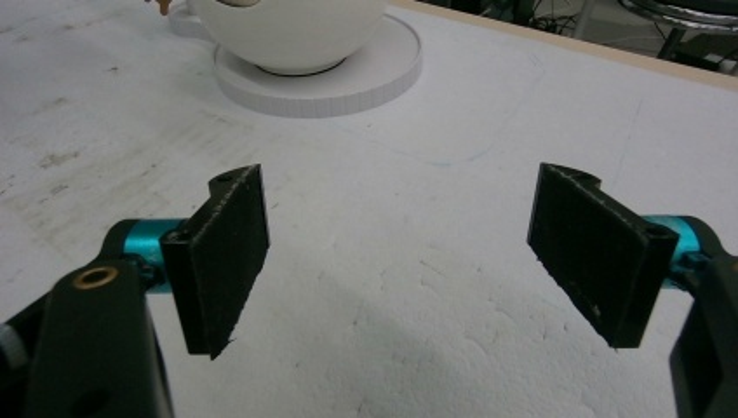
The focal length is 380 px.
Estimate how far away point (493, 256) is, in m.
0.180
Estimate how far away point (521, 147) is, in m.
0.237
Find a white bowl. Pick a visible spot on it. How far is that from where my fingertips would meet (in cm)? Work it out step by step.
Where the fingertips would meet: pixel (398, 230), depth ≈ 11.2 cm
White bowl: pixel (293, 37), depth ≈ 22.9 cm
Forward = object depth − fingertip depth = 22.9 − 11.2 = 11.7 cm
Right of the fingertips ≈ -5.4 cm
Down from the fingertips ≈ -11.0 cm
Total distance = √(forward² + right² + down²) = √(11.7² + (-5.4)² + (-11.0)²) = 16.9 cm
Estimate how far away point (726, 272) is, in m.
0.068
